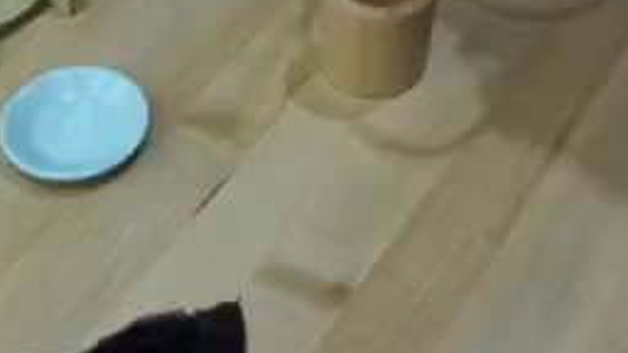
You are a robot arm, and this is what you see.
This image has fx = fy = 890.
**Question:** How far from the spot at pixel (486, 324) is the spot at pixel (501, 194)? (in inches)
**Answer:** 3.0 inches or so.

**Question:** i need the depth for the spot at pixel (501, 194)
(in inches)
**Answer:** Roughly 18.0 inches from the viewpoint.

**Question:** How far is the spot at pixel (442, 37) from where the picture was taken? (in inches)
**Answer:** Estimated at 20.7 inches.

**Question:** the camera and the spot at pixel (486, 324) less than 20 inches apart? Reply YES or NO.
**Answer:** YES.

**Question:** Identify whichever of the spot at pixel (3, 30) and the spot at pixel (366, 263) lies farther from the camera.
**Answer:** It would be the spot at pixel (3, 30).

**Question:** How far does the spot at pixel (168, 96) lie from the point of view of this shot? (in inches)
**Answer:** The depth is 19.5 inches.

